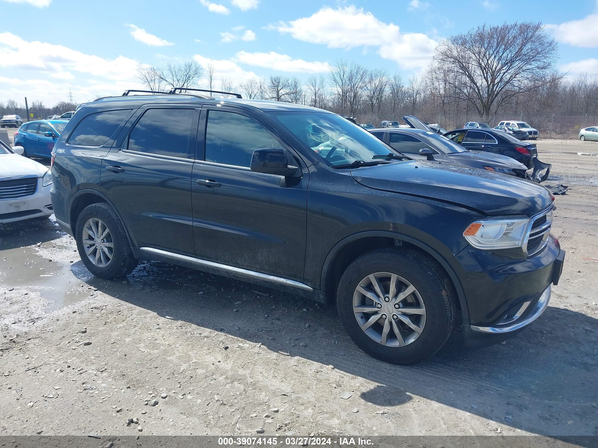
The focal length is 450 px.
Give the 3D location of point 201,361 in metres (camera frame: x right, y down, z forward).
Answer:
(-0.74, 1.04, 3.40)

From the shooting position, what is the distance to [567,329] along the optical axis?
3.91m

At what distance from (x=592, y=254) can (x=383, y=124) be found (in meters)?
40.5

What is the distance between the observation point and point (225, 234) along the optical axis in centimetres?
399

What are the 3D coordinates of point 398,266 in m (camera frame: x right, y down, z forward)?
(0.69, 0.30, 3.13)

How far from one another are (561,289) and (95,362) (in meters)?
4.58

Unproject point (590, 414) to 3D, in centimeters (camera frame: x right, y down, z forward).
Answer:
(181, 119, 279)

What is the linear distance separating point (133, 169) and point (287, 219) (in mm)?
1909

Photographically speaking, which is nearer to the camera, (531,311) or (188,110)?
(531,311)

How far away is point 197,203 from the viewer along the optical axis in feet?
13.5

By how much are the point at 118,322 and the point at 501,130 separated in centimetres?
1437

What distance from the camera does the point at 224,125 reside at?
4117 millimetres

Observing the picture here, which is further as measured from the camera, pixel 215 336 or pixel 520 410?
pixel 215 336

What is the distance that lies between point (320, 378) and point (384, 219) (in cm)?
123

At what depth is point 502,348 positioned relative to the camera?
11.9 feet

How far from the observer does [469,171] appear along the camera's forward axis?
369 centimetres

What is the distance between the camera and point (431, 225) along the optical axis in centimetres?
302

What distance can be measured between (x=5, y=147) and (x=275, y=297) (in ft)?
22.1

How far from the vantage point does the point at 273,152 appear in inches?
137

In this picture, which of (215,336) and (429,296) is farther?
(215,336)

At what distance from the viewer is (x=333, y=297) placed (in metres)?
3.83

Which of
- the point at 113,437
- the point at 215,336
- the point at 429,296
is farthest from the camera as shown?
the point at 215,336

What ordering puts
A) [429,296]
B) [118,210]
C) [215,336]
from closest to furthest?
[429,296] < [215,336] < [118,210]
